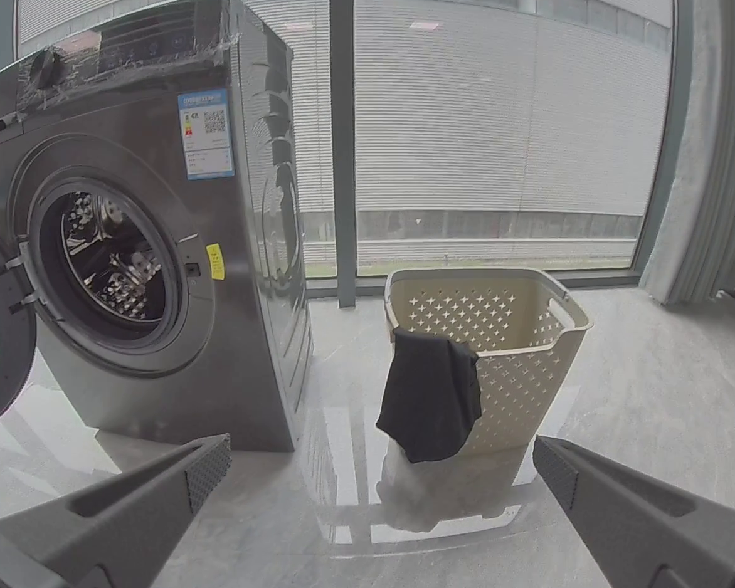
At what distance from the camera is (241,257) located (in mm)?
444

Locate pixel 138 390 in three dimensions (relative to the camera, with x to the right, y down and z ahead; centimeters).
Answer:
(-47.8, 20.8, 58.7)

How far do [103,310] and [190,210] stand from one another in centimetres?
38.3

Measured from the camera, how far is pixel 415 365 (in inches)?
20.07

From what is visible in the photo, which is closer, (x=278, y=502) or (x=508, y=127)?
(x=278, y=502)

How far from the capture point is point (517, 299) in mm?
746

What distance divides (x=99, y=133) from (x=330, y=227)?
0.887 metres

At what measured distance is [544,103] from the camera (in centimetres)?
102.6

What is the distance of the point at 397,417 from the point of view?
56.3cm

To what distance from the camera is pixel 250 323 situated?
0.501 m

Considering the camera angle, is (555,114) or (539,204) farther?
(539,204)

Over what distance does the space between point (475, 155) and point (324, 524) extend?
1.228 meters

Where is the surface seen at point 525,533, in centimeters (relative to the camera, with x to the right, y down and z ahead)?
(30.2, 47.0, 51.2)

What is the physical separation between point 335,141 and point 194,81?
66.9 centimetres

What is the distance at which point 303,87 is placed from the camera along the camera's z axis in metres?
0.936

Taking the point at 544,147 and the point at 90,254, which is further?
the point at 544,147

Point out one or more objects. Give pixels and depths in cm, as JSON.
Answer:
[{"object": "basket", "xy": [510, 323], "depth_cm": 77.6}]

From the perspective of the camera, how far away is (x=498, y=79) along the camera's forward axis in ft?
3.234
